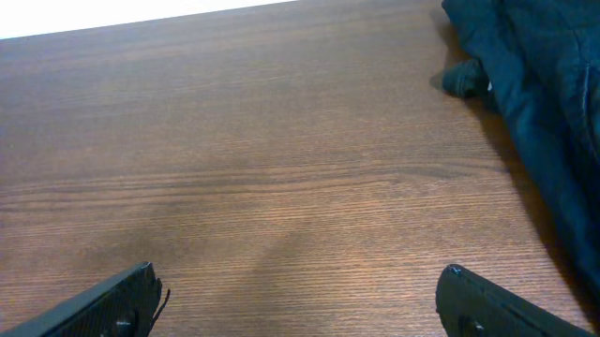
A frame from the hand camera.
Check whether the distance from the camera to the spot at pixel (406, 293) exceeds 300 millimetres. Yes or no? No
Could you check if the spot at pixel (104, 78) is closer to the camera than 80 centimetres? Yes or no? Yes
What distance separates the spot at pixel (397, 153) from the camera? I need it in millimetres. Roughly 284 millimetres from the viewpoint.
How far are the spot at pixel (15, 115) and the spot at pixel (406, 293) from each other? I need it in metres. Estimated: 0.509 metres.
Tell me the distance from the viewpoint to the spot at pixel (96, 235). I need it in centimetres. Looks like 25.9 centimetres.
